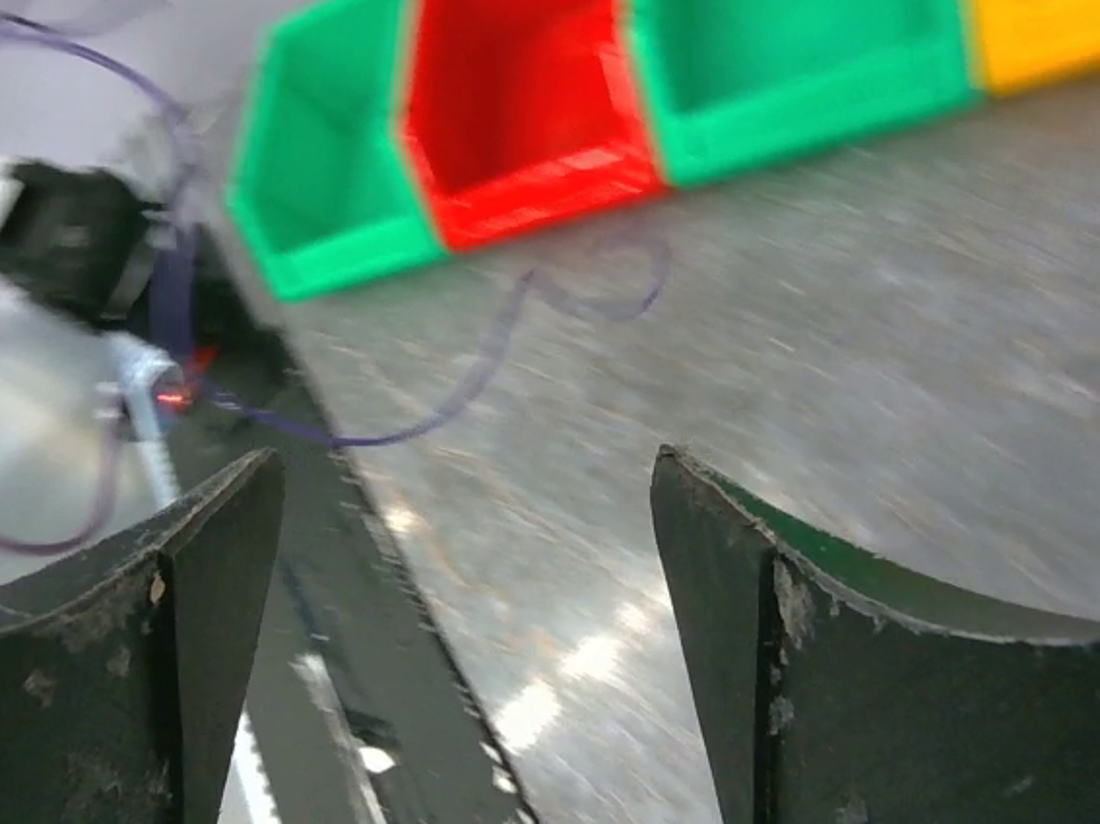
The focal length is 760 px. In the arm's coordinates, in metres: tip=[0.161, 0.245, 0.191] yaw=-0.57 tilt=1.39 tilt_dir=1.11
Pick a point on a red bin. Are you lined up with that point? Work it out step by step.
Red bin: at (524, 126)
Where the gripper would land if lowered vertically: (713, 607)
Offset right in the picture ≈ -0.065 m
Offset up in the picture ≈ 0.277 m
Picture right, in the arm's axes = (cos(yaw), sin(yaw)) = (cos(-0.57), sin(-0.57)) = (0.842, -0.540)
Picture up, in the arm's axes = (-sin(yaw), cos(yaw)) = (0.540, 0.842)
Move = offset right × picture right + offset up × picture up = -0.065 × (0.842, -0.540) + 0.277 × (0.540, 0.842) = (0.095, 0.268) m
Target = tip + move = (0.161, 0.245) + (0.095, 0.268) = (0.256, 0.513) m
Length of the move = √(0.095² + 0.268²) = 0.284 m
Lined up (within 0.02 m)? 0.284 ≥ 0.02, so no
